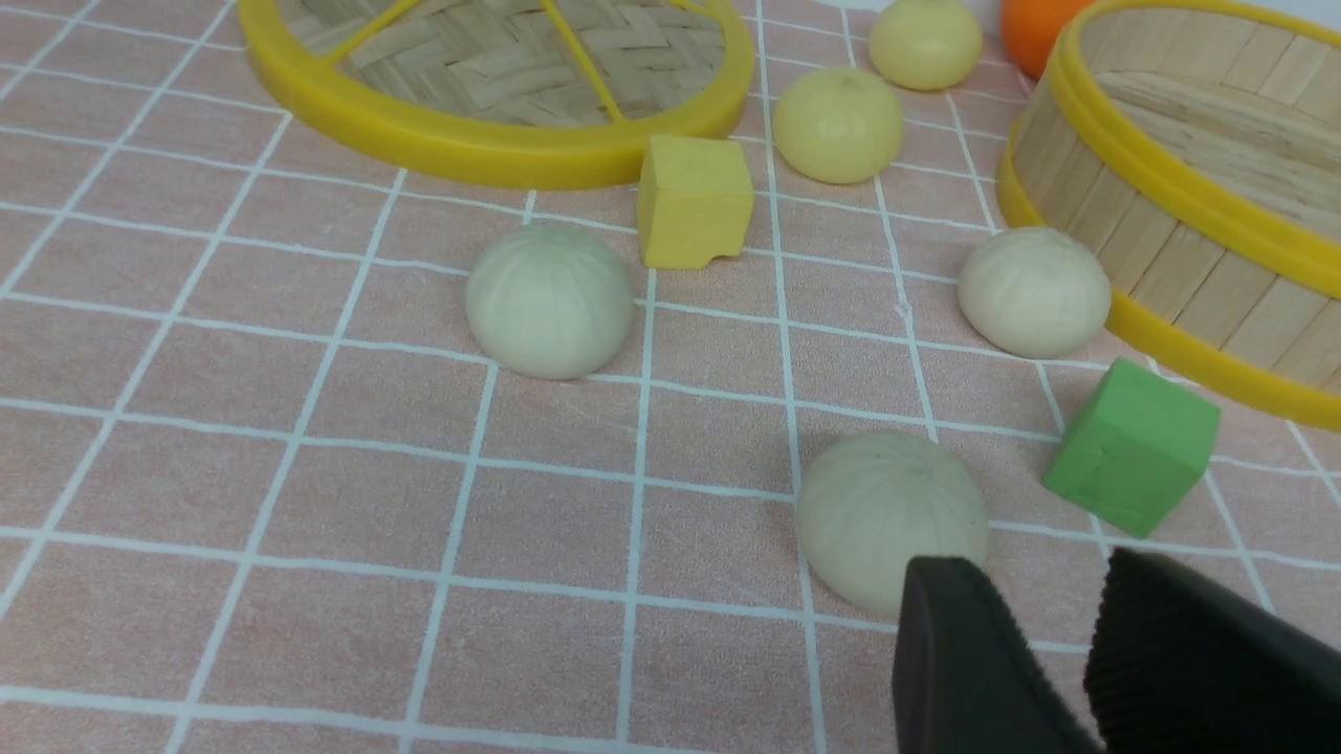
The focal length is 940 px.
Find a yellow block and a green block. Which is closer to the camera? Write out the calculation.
Yellow block: at (695, 204), depth ≈ 33.2 cm
Green block: at (1138, 446), depth ≈ 28.7 cm
Depths: 28.7 < 33.2
Closer: green block
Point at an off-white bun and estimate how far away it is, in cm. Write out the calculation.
Location: (889, 519)
Endpoints: (809, 562), (967, 469)
Size in pixels = √((967 − 809)² + (562 − 469)²) = 183 px
Actual size ≈ 5.2 cm
Depth = focal length × actual size / size in pixels = 940 × 5.2 / 183 = 26.7 cm
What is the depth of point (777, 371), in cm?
32.7
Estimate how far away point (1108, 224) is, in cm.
36.4
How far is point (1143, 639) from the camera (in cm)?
10.6
